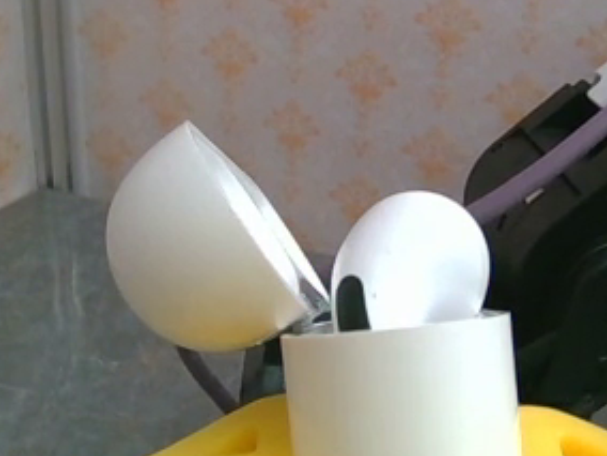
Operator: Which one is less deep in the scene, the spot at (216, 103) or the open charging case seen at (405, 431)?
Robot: The open charging case seen at (405, 431).
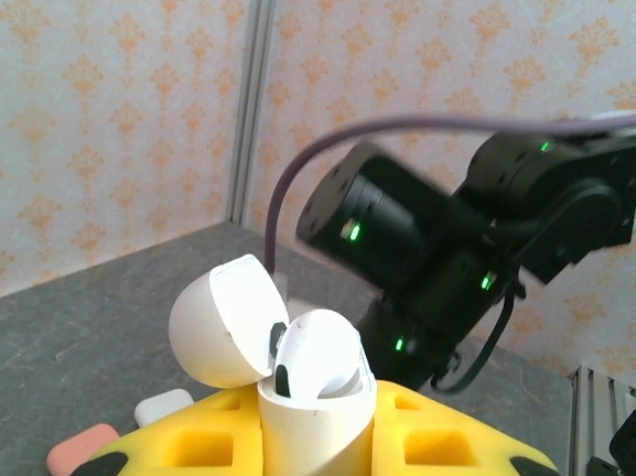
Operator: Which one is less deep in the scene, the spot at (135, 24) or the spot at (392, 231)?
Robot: The spot at (392, 231).
